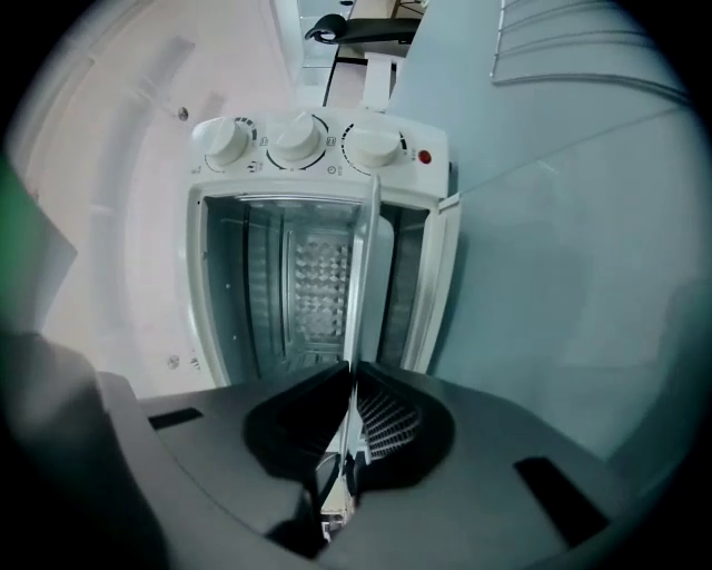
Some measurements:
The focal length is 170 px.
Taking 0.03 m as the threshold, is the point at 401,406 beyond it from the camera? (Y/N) Y
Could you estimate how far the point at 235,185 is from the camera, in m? ~0.112 m
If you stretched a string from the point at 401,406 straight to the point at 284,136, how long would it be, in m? ~0.185 m
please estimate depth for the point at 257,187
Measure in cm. ~11.6 cm
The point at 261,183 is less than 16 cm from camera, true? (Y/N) Y
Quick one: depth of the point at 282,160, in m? ~0.107 m
